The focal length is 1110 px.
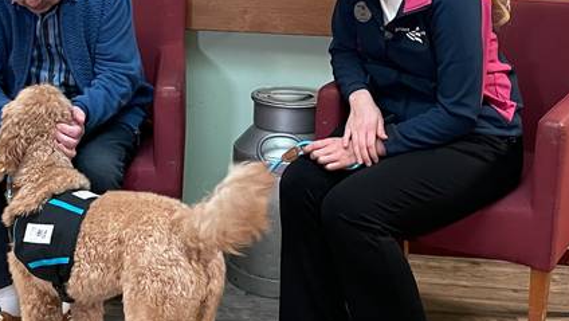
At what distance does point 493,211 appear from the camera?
2.66 metres

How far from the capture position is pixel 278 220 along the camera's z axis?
10.8 feet

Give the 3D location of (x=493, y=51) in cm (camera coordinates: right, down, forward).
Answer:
(51, -27, 272)

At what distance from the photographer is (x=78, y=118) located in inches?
103

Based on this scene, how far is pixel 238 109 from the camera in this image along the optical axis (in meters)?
3.64

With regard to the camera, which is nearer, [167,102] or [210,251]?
[210,251]

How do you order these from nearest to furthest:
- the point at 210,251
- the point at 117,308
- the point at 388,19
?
the point at 210,251, the point at 388,19, the point at 117,308

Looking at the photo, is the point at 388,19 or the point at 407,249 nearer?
the point at 388,19

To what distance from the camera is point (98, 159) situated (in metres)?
2.74

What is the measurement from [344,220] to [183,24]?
41.7 inches

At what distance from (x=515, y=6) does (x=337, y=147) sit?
29.6 inches

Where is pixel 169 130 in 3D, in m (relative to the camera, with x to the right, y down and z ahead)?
(-0.30, -0.08, 2.88)

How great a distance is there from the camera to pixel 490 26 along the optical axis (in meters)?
2.66

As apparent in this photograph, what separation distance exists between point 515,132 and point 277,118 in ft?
2.50

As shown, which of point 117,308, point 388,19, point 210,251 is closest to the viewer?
point 210,251

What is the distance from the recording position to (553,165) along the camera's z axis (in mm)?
2597

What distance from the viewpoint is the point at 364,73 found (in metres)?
2.84

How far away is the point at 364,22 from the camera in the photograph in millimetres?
2754

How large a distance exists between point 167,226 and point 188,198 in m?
1.49

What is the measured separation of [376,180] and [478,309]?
35.3 inches

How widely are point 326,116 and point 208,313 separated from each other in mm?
769

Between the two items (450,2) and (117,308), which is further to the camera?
(117,308)

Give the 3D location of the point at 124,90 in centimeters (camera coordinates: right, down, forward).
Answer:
(-41, -18, 284)
